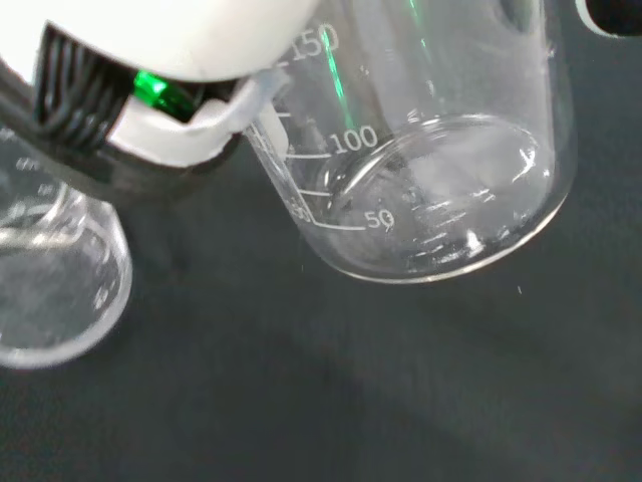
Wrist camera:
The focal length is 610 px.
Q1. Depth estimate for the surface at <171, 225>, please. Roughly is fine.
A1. About 26 cm from the camera.

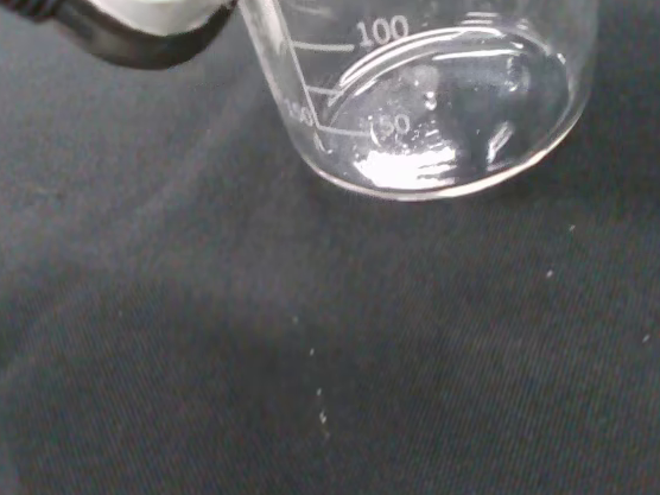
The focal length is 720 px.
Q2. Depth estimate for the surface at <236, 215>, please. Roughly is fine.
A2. About 16 cm from the camera.

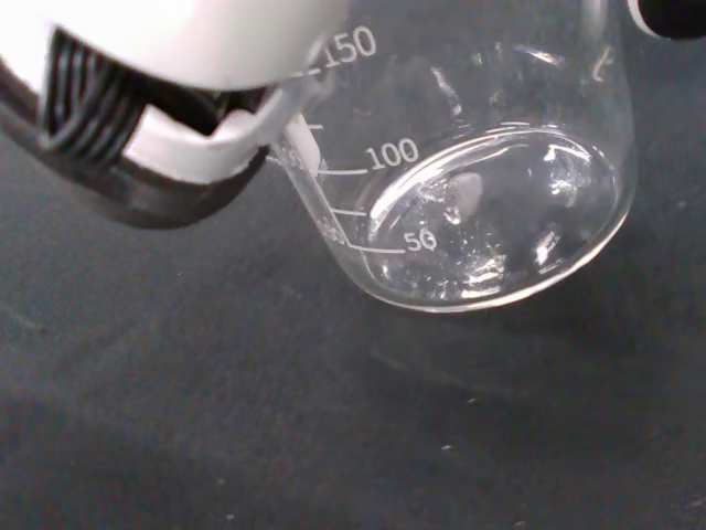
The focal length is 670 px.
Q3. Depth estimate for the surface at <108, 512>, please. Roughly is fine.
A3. About 14 cm from the camera.

